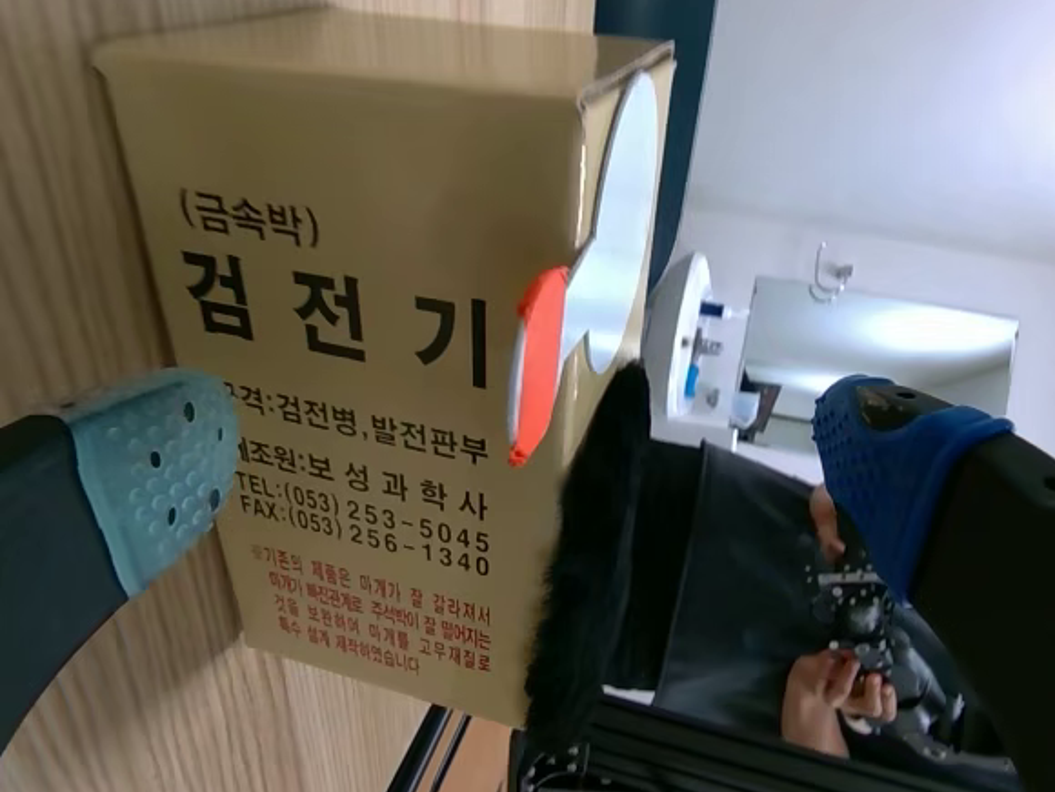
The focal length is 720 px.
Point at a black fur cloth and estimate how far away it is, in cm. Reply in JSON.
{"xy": [588, 576], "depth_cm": 17.1}
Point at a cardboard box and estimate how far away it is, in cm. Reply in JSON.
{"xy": [357, 184], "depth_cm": 13.4}
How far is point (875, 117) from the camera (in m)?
1.871
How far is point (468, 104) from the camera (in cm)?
12.2
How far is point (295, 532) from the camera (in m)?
0.191
